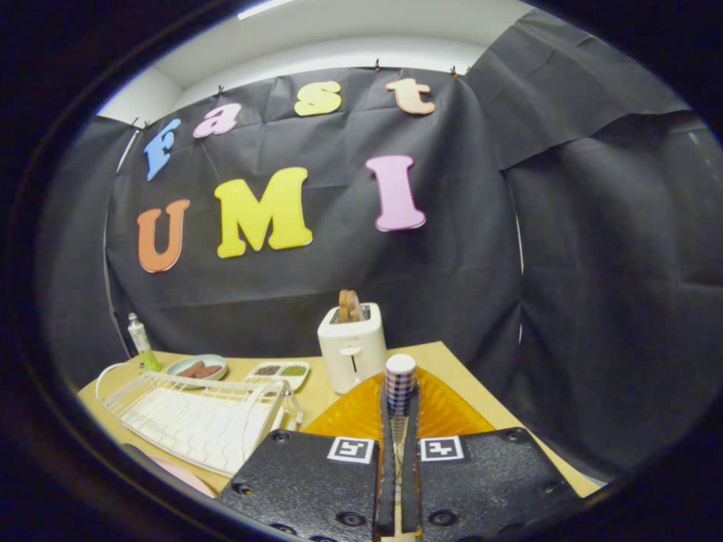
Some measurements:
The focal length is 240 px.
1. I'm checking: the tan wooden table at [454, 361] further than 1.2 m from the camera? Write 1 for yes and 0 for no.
0
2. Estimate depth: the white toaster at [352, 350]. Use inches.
15.9 in.
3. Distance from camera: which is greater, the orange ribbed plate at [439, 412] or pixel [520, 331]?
Pixel [520, 331].
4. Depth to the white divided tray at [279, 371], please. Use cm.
54.5 cm.
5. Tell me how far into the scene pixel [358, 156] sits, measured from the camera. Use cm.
76.4 cm.
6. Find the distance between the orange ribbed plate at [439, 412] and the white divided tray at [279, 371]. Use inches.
22.5 in.
